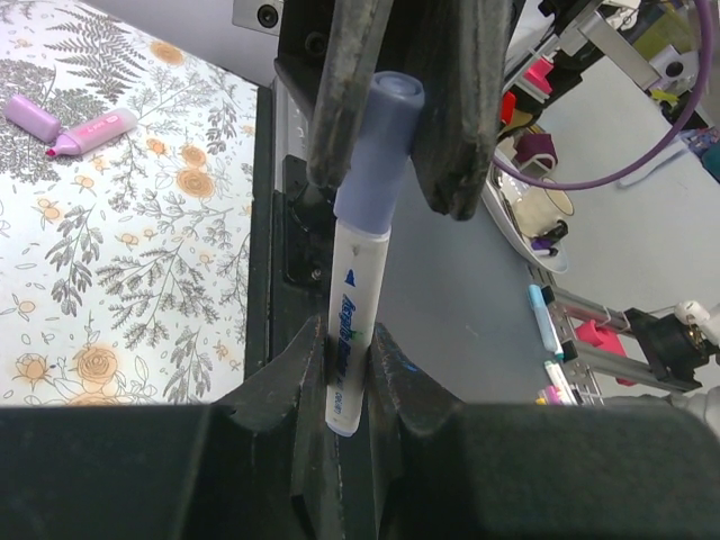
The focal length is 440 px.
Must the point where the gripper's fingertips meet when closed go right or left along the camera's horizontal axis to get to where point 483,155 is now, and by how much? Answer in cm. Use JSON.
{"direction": "right", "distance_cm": 1.8}

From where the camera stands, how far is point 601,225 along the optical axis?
2.273 meters

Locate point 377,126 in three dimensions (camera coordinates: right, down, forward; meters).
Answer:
(0.004, -0.025, 0.076)

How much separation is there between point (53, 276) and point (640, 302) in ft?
7.580

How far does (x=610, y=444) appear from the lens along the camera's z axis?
0.105 ft

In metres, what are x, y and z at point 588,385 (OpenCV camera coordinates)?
(0.377, 0.176, 0.693)

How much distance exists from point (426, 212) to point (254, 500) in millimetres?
682

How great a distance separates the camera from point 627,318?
2.897ft

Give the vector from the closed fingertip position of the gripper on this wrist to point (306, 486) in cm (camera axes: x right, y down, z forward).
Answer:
(-0.6, 1.8, -7.5)

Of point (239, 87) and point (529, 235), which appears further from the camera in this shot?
point (529, 235)

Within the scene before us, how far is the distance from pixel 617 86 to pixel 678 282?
1261 mm

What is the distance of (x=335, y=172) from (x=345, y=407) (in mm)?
98

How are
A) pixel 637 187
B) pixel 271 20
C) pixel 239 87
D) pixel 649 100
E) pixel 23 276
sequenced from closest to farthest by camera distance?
pixel 271 20 → pixel 23 276 → pixel 239 87 → pixel 637 187 → pixel 649 100

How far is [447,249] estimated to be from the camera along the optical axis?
2.235ft

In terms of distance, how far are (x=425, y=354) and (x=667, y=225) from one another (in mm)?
2074

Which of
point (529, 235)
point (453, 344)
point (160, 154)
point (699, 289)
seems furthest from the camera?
point (699, 289)

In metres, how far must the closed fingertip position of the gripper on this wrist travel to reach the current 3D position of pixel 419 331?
0.406

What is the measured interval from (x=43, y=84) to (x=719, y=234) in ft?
7.807

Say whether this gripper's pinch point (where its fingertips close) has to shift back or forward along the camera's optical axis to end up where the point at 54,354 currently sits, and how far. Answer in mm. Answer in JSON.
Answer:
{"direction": "forward", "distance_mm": 160}

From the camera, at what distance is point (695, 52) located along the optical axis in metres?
0.667

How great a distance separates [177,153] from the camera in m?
0.476

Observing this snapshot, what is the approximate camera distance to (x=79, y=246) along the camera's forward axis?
0.361 m

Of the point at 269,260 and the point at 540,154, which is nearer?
the point at 269,260

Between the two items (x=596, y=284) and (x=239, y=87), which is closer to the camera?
(x=239, y=87)

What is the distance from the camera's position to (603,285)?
2.179 meters

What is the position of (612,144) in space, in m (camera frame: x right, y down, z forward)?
(1.448, -0.717, 2.420)

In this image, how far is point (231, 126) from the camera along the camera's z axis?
1.810 ft
